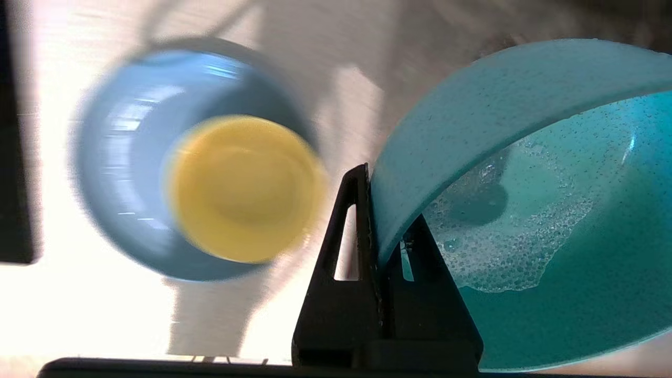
the teal-blue bowl at (525,231) z distance from camera: 15.6 cm
sensor-to-pixel (32,220) distance: 28.0 cm
pixel (196,185) depth estimate: 25.9 cm
pixel (158,181) depth estimate: 28.5 cm
distance pixel (32,220) to the teal-blue bowl at (525,231): 36.5 cm
pixel (626,317) z-depth: 13.2 cm
viewer distance to pixel (429,80): 32.3 cm
